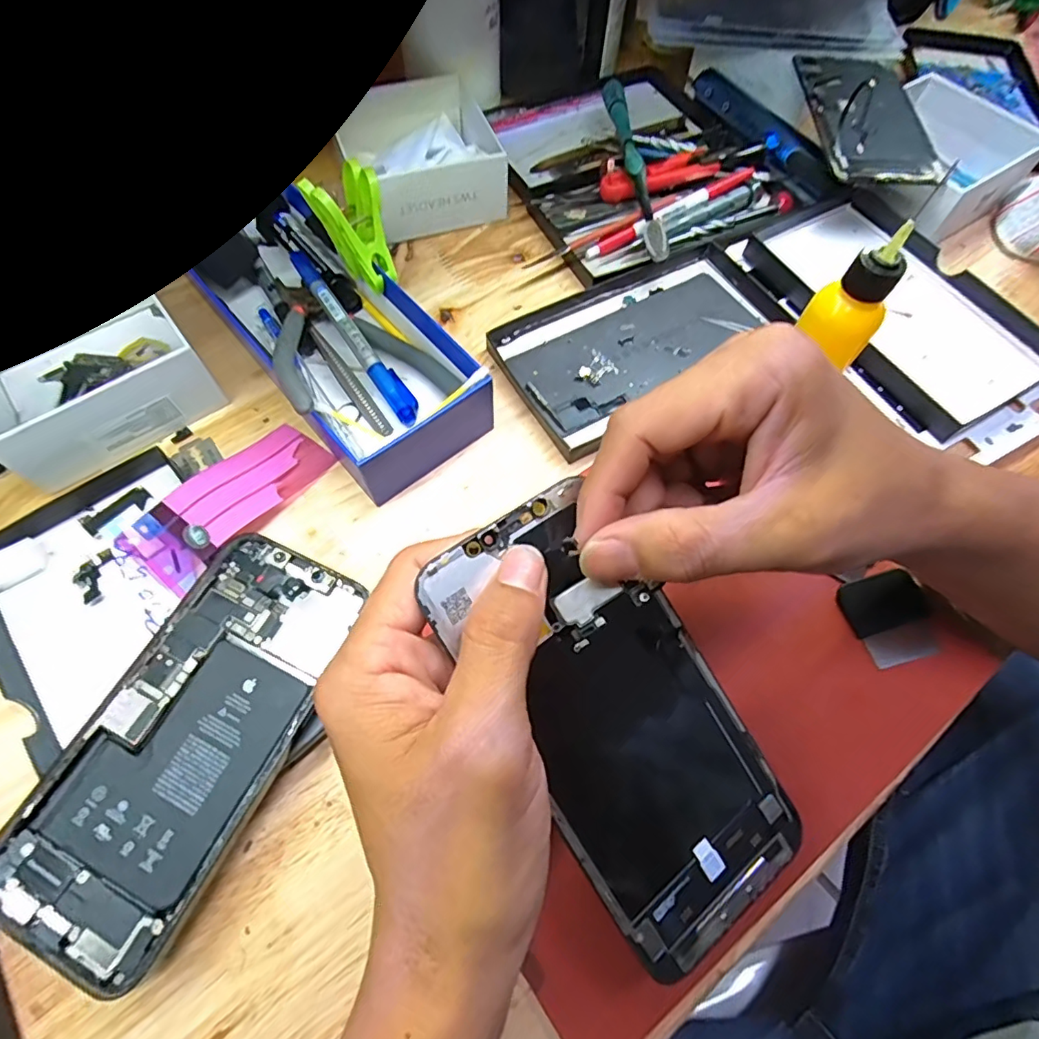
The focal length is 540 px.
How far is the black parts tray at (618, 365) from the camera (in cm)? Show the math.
Opposite edges: (525, 406), (734, 264)
Physical size ≈ 15.7 cm
Size in the image = √((734 − 525)² + (406 − 264)²) = 253 px
Depth = focal length × physical size / size in the image = 540 × 15.7 / 253 = 33.5 cm
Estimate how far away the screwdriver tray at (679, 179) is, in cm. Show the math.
Opposite edges: (487, 116), (811, 202)
Physical size ≈ 24.6 cm
Size in the image = √((811 − 487)² + (202 − 116)²) = 335 px
Depth = focal length × physical size / size in the image = 540 × 24.6 / 335 = 39.7 cm
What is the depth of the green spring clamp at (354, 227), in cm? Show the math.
Opposite edges: (309, 181), (378, 293)
Physical size ≈ 7.2 cm
Size in the image = √((378 − 309)² + (293 − 181)²) = 132 px
Depth = focal length × physical size / size in the image = 540 × 7.2 / 132 = 29.5 cm
